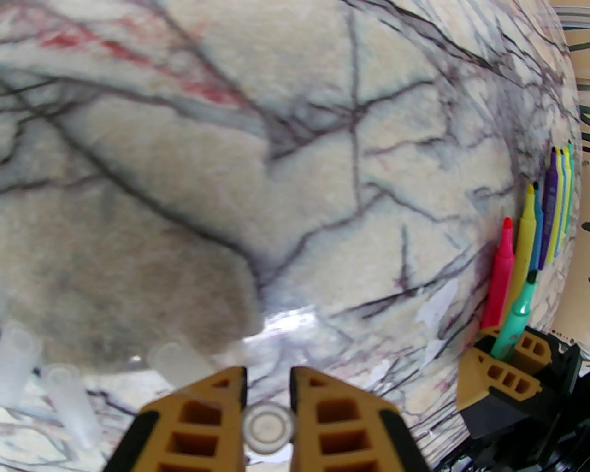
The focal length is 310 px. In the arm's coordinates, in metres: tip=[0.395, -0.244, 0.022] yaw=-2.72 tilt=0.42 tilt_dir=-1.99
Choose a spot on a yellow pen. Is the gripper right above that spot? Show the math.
Yellow pen: pixel (527, 225)
Where the gripper would land: (239, 347)
Error right in the image ≈ 0.211 m
Error up in the image ≈ 0.035 m
Image right, in the arm's axes = (cos(yaw), sin(yaw)) = (cos(-2.72), sin(-2.72)) = (-0.912, -0.409)
Image up, in the arm's axes = (-sin(yaw), cos(yaw)) = (0.409, -0.912)
Move = error right × image right + error up × image up = 0.211 × (-0.912, -0.409) + 0.035 × (0.409, -0.912) = (-0.178, -0.118) m
Goal = tip + move = (0.395, -0.244) + (-0.178, -0.118) = (0.217, -0.362) m
Length of the move = √((-0.178)² + (-0.118)²) = 0.214 m
Lined up (within 0.02 m)? 0.214 ≥ 0.02, so no
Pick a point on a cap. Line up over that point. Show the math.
Cap: pixel (269, 425)
Where the gripper would land: (239, 347)
Error right in the image ≈ -0.006 m (measured parallel to the ground, though from here the point appears right of the landing spot)
Error up in the image ≈ 0.005 m (measured parallel to the ground, though from here the point appears below the landing spot)
Image right, in the arm's axes = (cos(yaw), sin(yaw)) = (cos(-2.72), sin(-2.72)) = (-0.912, -0.409)
Image up, in the arm's axes = (-sin(yaw), cos(yaw)) = (0.409, -0.912)
Move = error right × image right + error up × image up = -0.006 × (-0.912, -0.409) + 0.005 × (0.409, -0.912) = (0.008, -0.002) m
Goal = tip + move = (0.395, -0.244) + (0.008, -0.002) = (0.403, -0.246) m
Length of the move = √(0.008² + (-0.002)²) = 0.008 m
Lined up before the move (within 0.02 m)? 0.008 < 0.02, so yes
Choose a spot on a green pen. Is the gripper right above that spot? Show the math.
Green pen: pixel (519, 313)
Where the gripper would land: (239, 347)
Error right in the image ≈ 0.138 m
Error up in the image ≈ -0.003 m
Image right, in the arm's axes = (cos(yaw), sin(yaw)) = (cos(-2.72), sin(-2.72)) = (-0.912, -0.409)
Image up, in the arm's axes = (-sin(yaw), cos(yaw)) = (0.409, -0.912)
Move = error right × image right + error up × image up = 0.138 × (-0.912, -0.409) + (-0.003) × (0.409, -0.912) = (-0.127, -0.054) m
Goal = tip + move = (0.395, -0.244) + (-0.127, -0.054) = (0.268, -0.298) m
Length of the move = √((-0.127)² + (-0.054)²) = 0.138 m
Lined up (within 0.02 m)? 0.138 ≥ 0.02, so no
